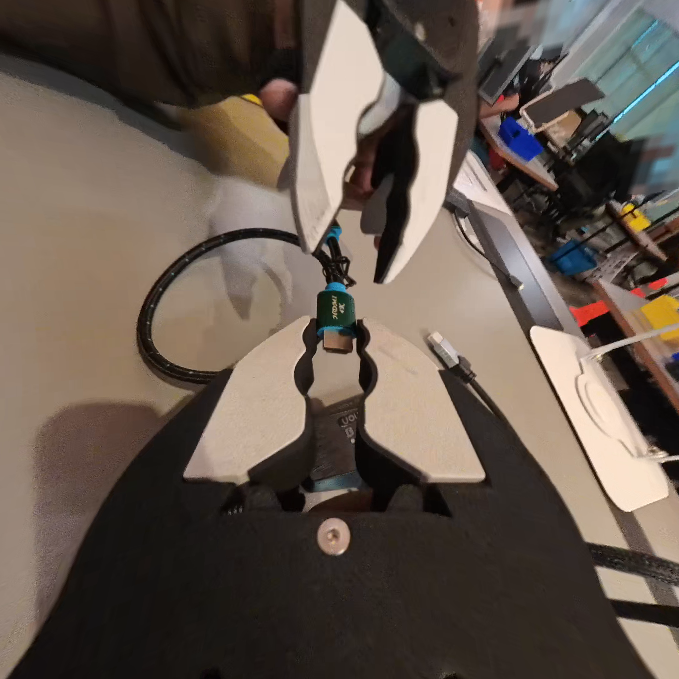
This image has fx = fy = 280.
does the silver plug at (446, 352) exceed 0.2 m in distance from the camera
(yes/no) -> yes
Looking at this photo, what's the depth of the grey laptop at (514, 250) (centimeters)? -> 52.3
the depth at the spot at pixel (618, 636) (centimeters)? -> 4.2
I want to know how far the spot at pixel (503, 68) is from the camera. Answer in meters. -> 1.565
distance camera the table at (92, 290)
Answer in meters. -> 0.165
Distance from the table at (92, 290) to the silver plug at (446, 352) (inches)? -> 10.6
